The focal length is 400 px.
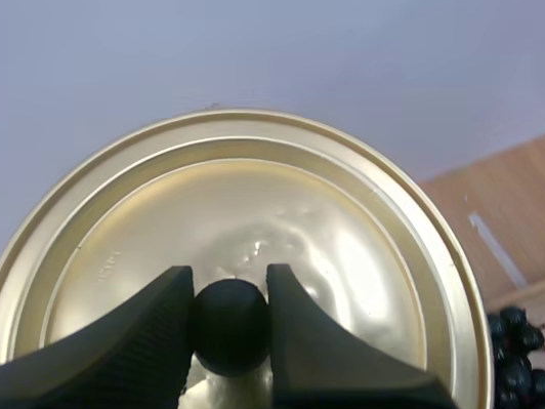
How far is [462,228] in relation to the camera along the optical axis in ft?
1.406

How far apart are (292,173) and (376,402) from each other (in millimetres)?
118

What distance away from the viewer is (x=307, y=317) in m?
0.084

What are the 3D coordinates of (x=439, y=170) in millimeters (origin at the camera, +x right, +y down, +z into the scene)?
(192, -39, 454)

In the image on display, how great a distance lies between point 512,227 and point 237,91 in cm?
34.1

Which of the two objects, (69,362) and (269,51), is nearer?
(69,362)

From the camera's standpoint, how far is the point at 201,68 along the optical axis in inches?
9.01

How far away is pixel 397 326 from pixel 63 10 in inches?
7.64

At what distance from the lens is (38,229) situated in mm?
149

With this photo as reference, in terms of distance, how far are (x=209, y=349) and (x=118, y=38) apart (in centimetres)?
16.1

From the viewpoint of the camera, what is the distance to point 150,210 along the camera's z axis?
0.159 m

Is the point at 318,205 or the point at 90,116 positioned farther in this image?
the point at 90,116

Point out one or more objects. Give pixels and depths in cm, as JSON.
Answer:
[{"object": "grapes", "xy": [527, 385], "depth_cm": 28.7}]

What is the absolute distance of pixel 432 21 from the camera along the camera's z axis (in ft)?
0.855

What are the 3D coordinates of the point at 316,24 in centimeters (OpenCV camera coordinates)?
(2.5, -10.6, 23.1)

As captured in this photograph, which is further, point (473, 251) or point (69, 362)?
point (473, 251)

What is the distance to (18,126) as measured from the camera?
0.219 metres

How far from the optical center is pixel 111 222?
157 millimetres
